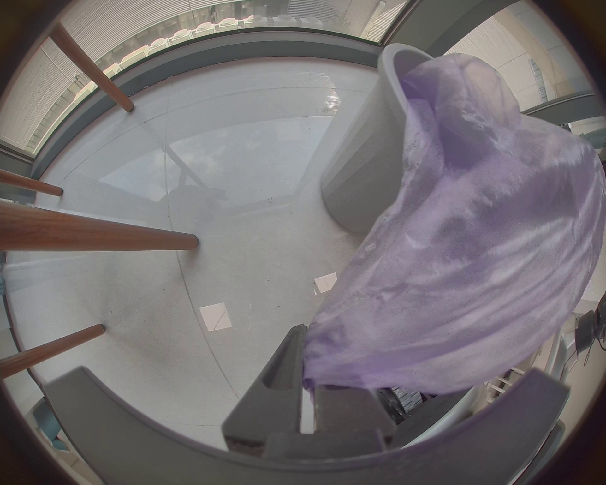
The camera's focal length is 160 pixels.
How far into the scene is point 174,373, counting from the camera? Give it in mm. 243 millimetres
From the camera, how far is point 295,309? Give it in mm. 300 millimetres
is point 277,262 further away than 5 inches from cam yes
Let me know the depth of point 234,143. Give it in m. 0.273 metres
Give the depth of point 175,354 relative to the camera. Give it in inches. 9.7 inches
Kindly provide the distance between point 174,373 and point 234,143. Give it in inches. 19.8 inches
